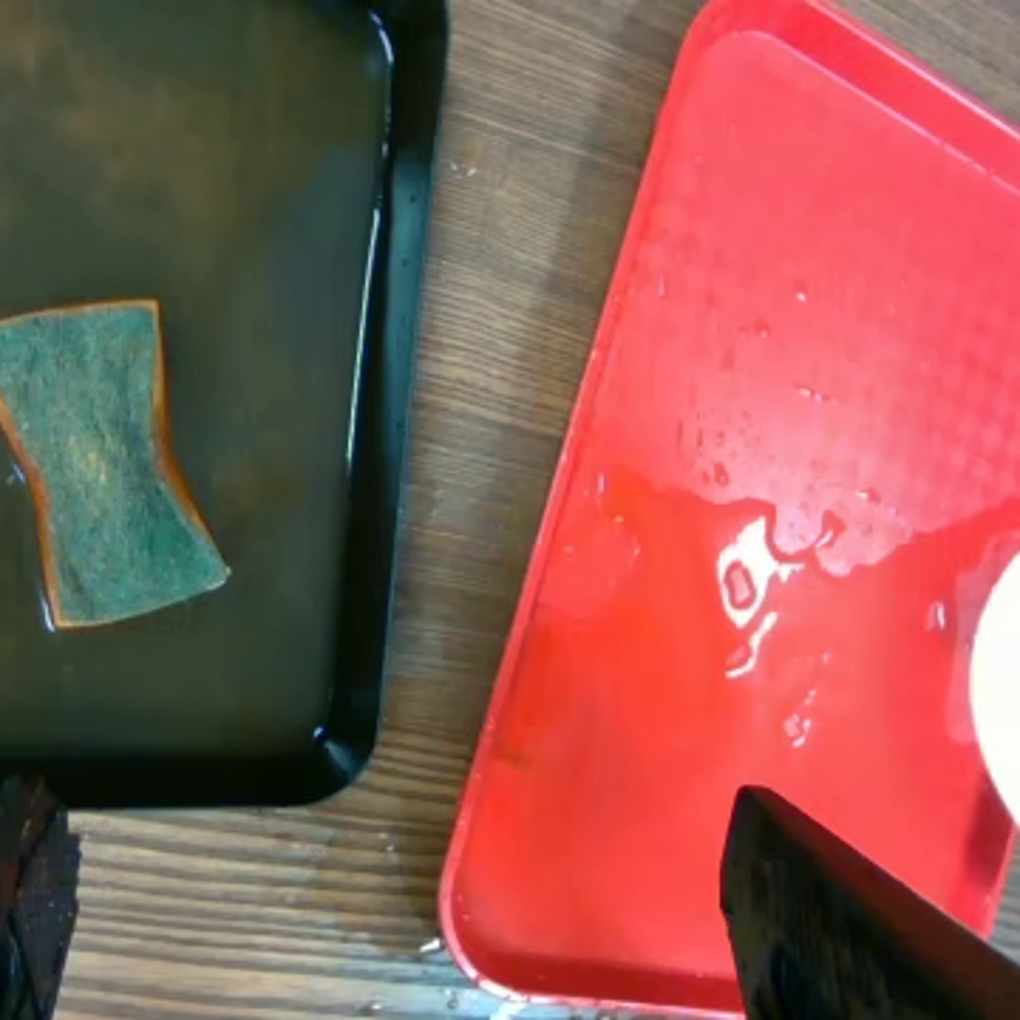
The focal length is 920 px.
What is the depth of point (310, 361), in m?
0.31
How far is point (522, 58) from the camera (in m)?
0.34
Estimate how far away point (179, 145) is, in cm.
29.1
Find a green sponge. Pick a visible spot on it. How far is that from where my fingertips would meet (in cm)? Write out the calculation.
Where the fingertips would meet: pixel (389, 838), depth ≈ 9.5 cm
Green sponge: pixel (66, 358), depth ≈ 25.8 cm
Ahead = object depth − fingertip depth = 25.8 − 9.5 = 16.3 cm
Right of the fingertips ≈ -9.2 cm
Down from the fingertips ≈ -7.7 cm
Distance = √(ahead² + right² + down²) = √(16.3² + (-9.2)² + (-7.7)²) = 20.2 cm
